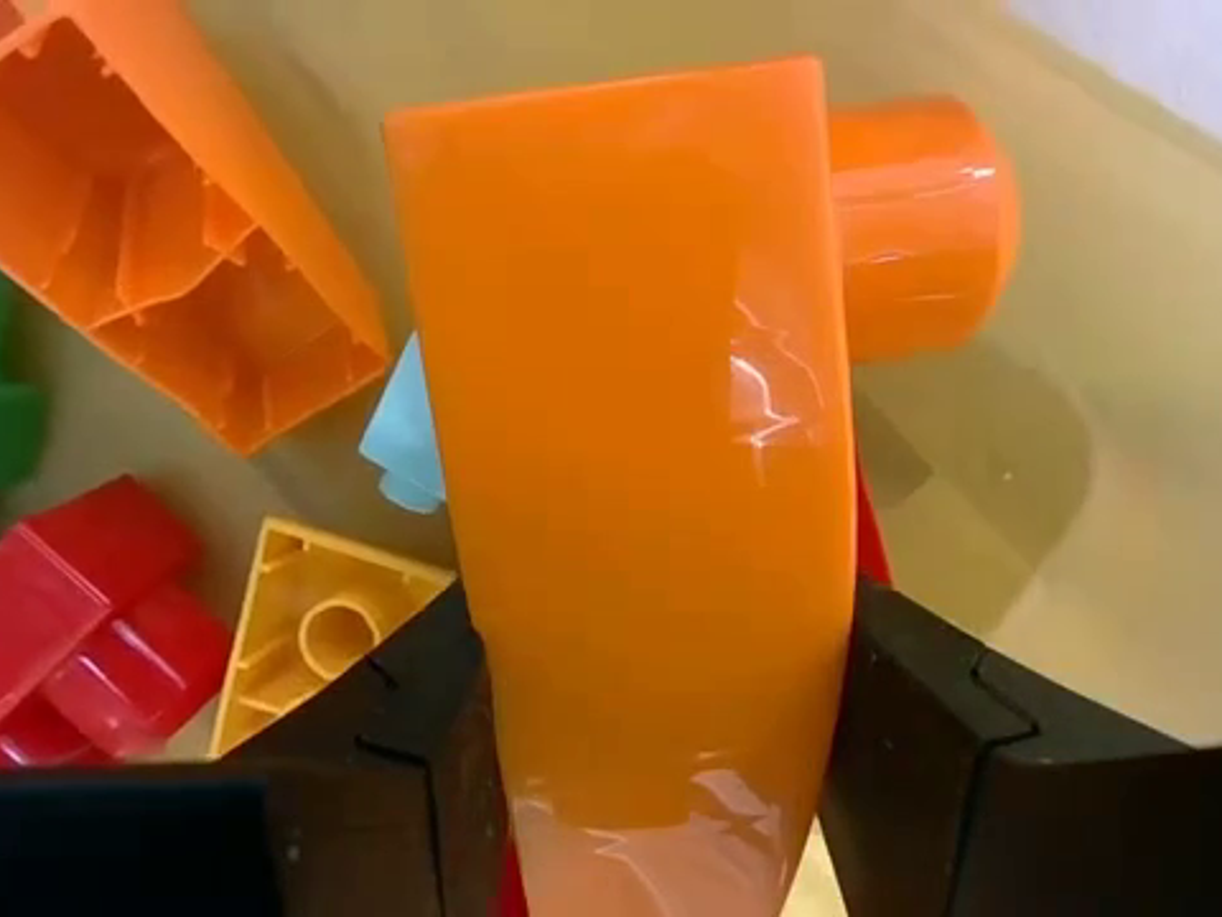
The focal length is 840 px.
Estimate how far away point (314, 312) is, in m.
0.13
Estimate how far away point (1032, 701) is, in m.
0.07
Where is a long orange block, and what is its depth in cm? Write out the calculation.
Location: (627, 383)
Endpoints: (454, 528), (853, 478)
Apparent span = √((853 − 454)² + (528 − 478)²) = 402 px
Real span ≈ 3.6 cm
Depth = focal length × real span ÷ apparent span = 840 × 3.6 ÷ 402 = 7.5 cm
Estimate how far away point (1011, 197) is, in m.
0.10
